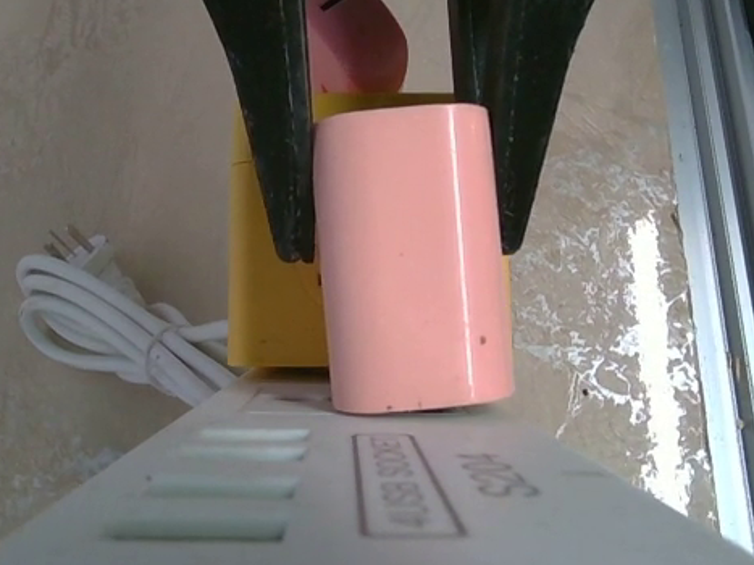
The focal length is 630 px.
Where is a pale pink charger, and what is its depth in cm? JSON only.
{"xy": [406, 202], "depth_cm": 8.6}
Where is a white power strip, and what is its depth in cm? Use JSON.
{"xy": [276, 517], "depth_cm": 5.0}
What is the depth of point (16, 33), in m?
0.391
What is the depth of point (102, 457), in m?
0.292
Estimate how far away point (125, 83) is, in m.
0.369
